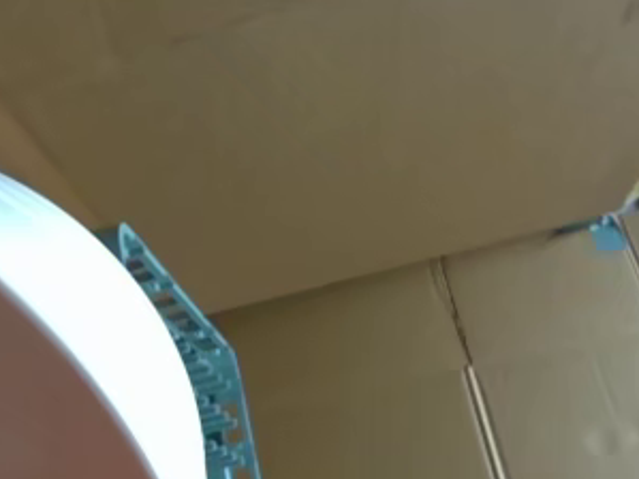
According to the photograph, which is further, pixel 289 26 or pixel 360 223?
pixel 360 223

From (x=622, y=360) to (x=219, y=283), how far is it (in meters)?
0.662

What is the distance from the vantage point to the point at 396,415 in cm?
119.8

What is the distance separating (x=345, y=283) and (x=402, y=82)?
0.553 meters

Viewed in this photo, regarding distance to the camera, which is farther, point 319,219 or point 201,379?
point 319,219

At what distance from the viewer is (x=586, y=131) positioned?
986 mm

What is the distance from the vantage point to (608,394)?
46.31 inches

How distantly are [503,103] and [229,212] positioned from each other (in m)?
0.362

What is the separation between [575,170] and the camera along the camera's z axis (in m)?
1.077

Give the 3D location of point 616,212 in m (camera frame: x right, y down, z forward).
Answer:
(0.493, -0.041, 1.272)

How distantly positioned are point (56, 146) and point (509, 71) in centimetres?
50.7

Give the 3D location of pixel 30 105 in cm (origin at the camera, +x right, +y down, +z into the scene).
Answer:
(-28.8, -13.5, 67.1)

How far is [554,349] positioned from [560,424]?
0.401ft

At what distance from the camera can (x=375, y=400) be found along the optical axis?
1210mm

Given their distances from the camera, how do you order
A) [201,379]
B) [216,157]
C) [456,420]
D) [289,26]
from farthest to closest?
[456,420] → [201,379] → [216,157] → [289,26]

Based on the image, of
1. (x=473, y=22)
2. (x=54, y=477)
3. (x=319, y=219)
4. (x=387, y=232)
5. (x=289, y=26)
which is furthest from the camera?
(x=387, y=232)

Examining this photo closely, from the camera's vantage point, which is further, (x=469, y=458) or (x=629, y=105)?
(x=469, y=458)

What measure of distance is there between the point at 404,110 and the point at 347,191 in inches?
6.54

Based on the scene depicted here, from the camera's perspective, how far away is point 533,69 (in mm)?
835

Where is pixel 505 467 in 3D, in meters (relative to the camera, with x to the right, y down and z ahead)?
(0.295, 0.367, 1.150)

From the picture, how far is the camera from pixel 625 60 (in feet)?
2.840

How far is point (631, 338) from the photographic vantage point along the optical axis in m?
1.202

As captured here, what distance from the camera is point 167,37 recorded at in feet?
2.113
